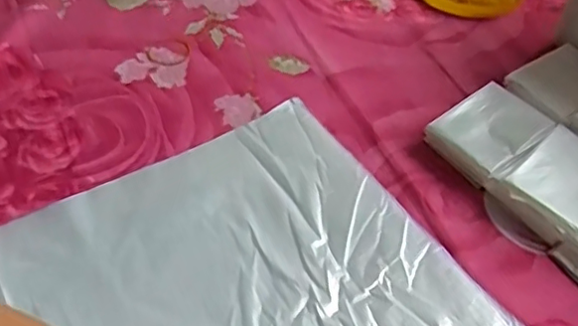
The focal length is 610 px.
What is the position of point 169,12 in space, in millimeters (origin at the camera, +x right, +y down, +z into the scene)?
(-116, -145, 588)

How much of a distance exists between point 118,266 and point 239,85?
0.641 feet

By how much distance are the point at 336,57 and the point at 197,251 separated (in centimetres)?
23.5

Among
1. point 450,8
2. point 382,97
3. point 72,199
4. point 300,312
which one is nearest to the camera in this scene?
point 300,312

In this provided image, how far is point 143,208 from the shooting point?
0.427m

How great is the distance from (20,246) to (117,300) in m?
0.077

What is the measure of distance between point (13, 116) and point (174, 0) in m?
0.198

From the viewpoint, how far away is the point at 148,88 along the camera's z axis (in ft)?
1.693

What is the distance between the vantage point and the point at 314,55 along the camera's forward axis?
55.6 cm

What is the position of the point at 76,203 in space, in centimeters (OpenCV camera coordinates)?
(-14.9, 2.8, 42.8)

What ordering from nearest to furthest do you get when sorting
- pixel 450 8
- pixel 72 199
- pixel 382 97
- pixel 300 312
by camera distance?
pixel 300 312
pixel 72 199
pixel 382 97
pixel 450 8

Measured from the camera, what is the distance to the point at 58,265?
1.308 ft

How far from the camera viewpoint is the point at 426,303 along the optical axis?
39.0 cm

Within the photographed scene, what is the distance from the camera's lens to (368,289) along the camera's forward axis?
39.5 centimetres

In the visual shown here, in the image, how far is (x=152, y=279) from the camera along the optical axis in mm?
396

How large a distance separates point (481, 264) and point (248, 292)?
0.522 feet

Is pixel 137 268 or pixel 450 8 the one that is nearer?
pixel 137 268

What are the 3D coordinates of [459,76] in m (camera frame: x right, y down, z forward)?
(0.155, -0.079, 0.554)

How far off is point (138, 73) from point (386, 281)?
281mm

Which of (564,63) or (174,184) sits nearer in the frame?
(174,184)

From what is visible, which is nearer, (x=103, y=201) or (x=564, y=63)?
(x=103, y=201)

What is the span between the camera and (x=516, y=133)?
46.4cm

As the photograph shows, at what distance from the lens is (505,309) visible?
0.389m
